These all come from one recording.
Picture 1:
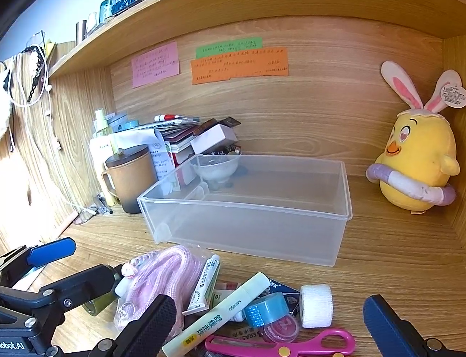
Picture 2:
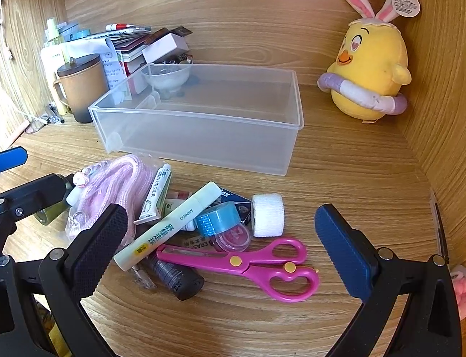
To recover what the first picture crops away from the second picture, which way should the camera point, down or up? Down.
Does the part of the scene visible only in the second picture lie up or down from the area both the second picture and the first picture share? Down.
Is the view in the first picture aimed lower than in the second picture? No.
